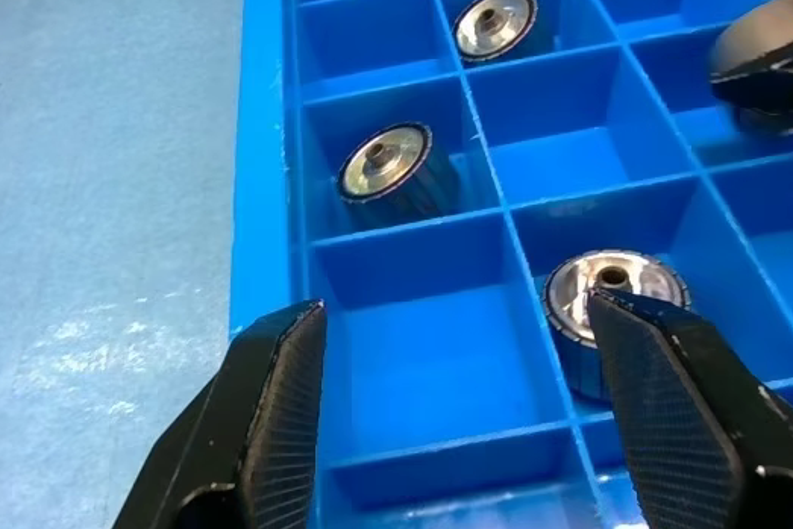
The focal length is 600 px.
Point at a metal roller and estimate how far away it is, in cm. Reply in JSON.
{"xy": [398, 179], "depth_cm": 18.2}
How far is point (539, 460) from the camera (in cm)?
14.3
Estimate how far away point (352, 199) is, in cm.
18.6
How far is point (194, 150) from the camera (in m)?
0.272
